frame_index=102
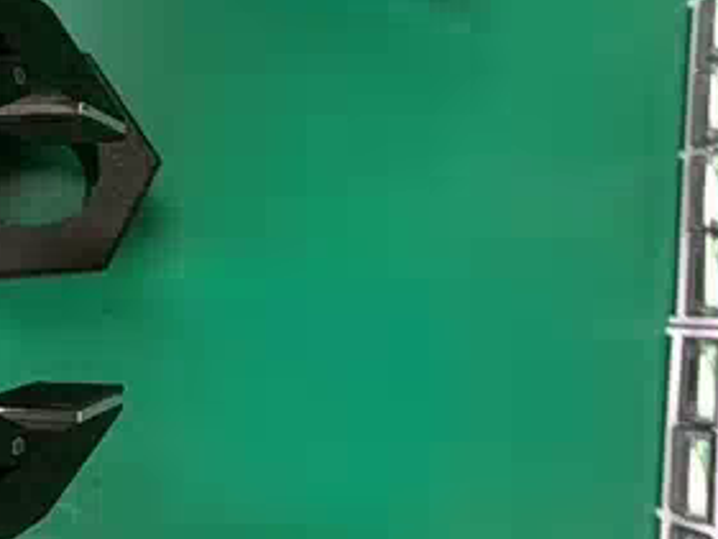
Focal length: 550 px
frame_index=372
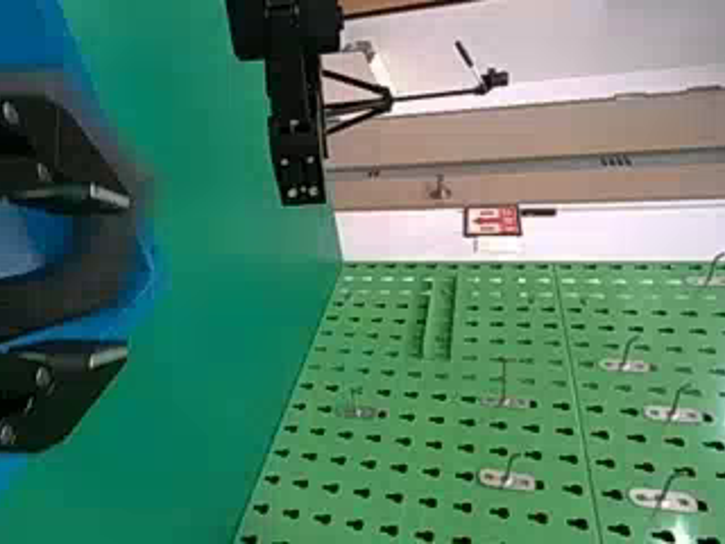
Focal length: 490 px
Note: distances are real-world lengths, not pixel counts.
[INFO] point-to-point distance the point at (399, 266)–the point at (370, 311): 182 millimetres
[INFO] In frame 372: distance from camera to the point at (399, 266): 1223 millimetres
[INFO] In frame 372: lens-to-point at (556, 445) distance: 770 millimetres
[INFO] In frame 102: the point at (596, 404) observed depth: 457 millimetres
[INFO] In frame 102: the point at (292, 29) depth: 327 millimetres
